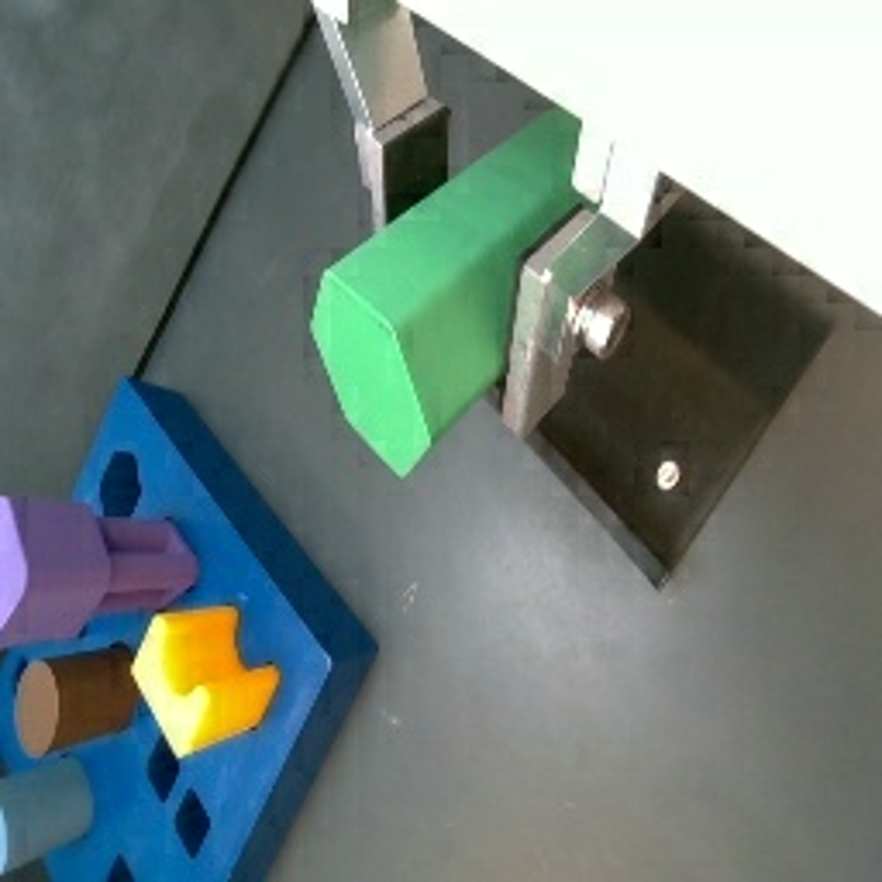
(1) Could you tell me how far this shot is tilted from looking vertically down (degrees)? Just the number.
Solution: 25
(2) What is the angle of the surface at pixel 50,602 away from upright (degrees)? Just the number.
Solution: 1
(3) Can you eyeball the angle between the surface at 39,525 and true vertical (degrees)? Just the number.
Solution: 1
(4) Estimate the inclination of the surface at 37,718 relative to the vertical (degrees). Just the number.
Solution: 89
